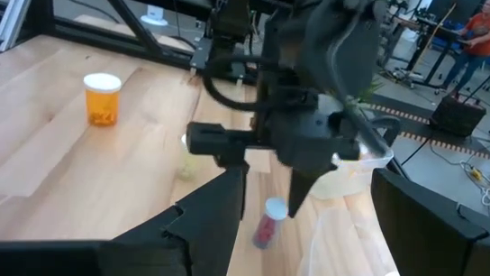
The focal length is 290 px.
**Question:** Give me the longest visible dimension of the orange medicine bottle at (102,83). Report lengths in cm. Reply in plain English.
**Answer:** Based on the photo, the length of the orange medicine bottle at (102,83) is estimated at 7.4 centimeters.

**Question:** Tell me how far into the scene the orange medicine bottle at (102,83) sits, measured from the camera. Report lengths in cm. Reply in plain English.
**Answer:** The depth at the orange medicine bottle at (102,83) is 39.4 centimeters.

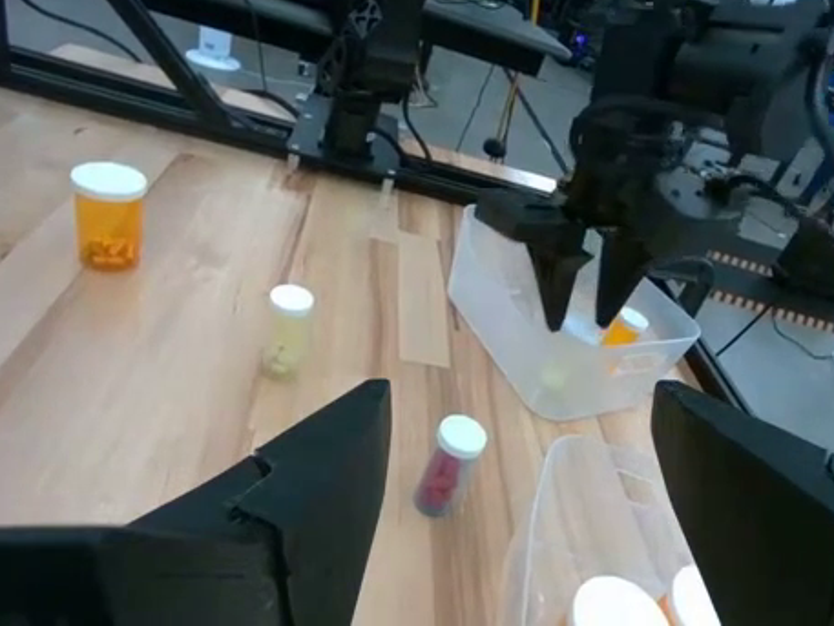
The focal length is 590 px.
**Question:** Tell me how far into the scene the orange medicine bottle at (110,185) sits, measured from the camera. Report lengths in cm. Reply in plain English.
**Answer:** The depth at the orange medicine bottle at (110,185) is 39.3 centimeters.

